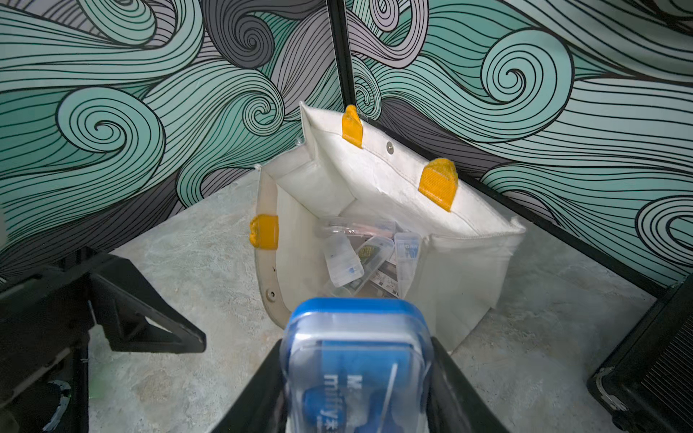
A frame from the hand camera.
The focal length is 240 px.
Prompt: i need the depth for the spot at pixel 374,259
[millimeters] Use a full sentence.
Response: The camera is separated from the spot at pixel 374,259 by 369 millimeters.

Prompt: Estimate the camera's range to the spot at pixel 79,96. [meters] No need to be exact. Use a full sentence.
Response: From where the picture was taken, the spot at pixel 79,96 is about 0.42 meters away.

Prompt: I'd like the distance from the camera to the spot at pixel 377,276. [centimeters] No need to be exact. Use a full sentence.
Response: The z-distance from the camera to the spot at pixel 377,276 is 36 centimeters.

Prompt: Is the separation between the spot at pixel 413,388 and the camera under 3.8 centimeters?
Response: Nope.

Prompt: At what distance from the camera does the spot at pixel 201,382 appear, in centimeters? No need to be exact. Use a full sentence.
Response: In this image, the depth of the spot at pixel 201,382 is roughly 34 centimeters.

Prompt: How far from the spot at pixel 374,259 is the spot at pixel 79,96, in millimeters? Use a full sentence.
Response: From the spot at pixel 79,96 to the spot at pixel 374,259 it is 563 millimeters.

